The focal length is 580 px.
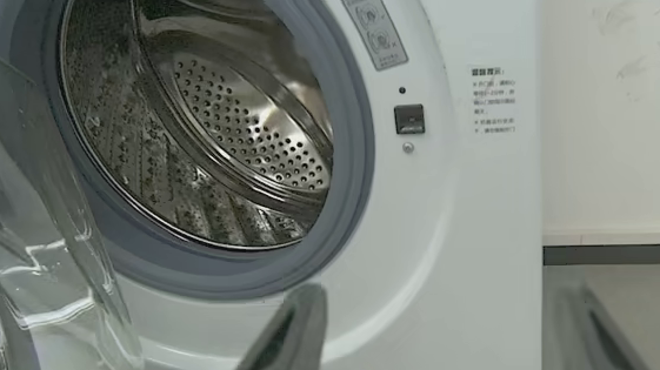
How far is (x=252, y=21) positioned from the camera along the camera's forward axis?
86.2 centimetres

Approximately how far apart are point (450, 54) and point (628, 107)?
678 mm

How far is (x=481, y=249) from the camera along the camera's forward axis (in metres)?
0.455

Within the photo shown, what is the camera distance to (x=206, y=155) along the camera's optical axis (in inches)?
37.42

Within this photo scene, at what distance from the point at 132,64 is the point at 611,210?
82.6 centimetres

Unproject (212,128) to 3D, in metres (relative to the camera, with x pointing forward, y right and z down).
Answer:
(0.949, -0.176, -0.083)

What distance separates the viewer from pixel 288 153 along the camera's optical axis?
92.9 cm

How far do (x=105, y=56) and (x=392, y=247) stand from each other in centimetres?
56.4

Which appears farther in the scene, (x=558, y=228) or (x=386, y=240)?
(x=558, y=228)

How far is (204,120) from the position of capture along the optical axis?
94.9cm

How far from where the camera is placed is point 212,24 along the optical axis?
88.4cm

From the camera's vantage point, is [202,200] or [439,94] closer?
[439,94]

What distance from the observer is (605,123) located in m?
0.956

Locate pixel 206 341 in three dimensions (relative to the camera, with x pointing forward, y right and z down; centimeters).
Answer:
(60.7, -12.6, 16.1)

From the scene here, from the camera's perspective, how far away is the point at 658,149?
0.946m

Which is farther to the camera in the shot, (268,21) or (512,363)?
(268,21)

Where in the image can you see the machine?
(434, 206)

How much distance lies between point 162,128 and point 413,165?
1.866 feet
